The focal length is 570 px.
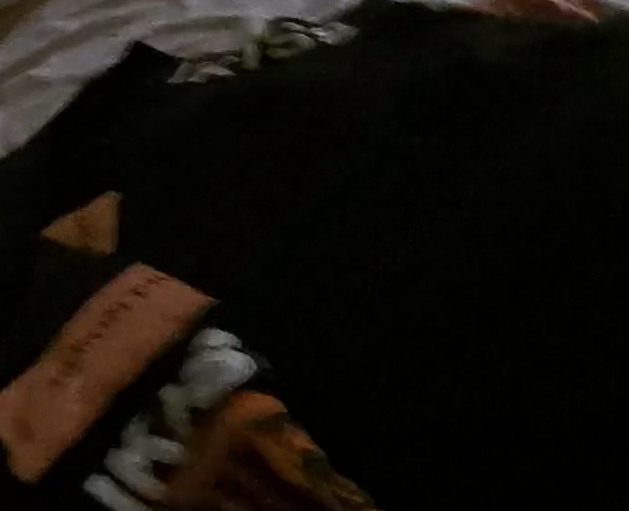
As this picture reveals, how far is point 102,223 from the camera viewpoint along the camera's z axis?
0.706 ft

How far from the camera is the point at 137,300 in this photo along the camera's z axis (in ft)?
0.522

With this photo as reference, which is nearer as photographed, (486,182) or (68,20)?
(486,182)

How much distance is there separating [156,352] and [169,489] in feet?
0.129

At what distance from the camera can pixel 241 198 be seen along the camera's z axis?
193 mm

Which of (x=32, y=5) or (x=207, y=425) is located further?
(x=32, y=5)

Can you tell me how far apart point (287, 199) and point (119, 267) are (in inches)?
2.34

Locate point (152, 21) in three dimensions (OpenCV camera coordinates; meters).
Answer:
(-0.110, -0.169, 0.367)

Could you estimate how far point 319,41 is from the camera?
0.846ft

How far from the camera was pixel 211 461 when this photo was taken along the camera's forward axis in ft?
0.382

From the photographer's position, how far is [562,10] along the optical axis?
23.5 cm

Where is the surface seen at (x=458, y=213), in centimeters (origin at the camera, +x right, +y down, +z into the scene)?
(4.0, -1.3, 15.8)

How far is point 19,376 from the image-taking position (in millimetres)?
158

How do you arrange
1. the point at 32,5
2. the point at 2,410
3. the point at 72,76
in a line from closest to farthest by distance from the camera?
the point at 2,410 < the point at 72,76 < the point at 32,5

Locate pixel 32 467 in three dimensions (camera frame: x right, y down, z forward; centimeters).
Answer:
(-7.7, 5.5, 13.3)

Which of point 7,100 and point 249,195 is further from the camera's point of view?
point 7,100

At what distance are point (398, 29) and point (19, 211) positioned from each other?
0.196 m

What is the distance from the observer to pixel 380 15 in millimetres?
260

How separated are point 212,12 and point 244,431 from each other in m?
0.301

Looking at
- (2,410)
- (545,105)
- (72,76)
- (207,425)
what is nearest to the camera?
(207,425)

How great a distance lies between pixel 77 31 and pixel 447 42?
1.062ft

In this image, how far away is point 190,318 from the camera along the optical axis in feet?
0.490

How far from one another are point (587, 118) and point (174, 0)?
0.316m
